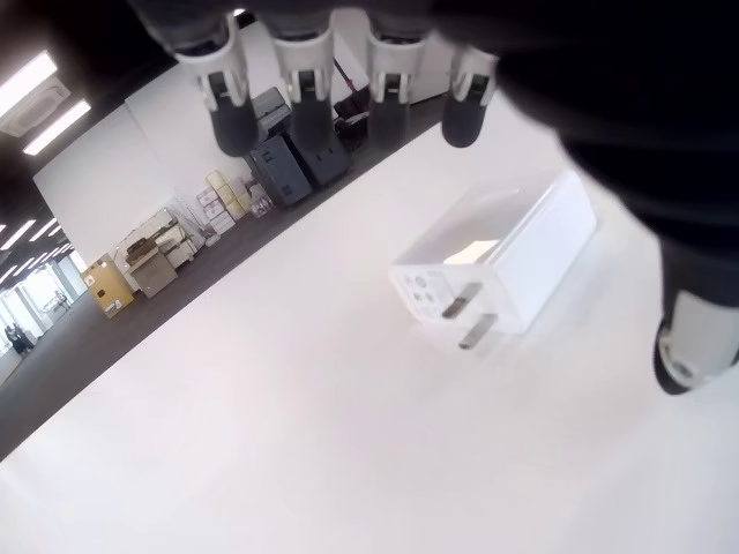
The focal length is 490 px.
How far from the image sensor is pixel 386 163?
50.5 cm

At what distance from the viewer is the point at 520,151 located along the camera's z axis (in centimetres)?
32.3

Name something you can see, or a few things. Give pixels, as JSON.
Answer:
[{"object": "charger", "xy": [504, 267]}]

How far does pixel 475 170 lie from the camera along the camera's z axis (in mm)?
341
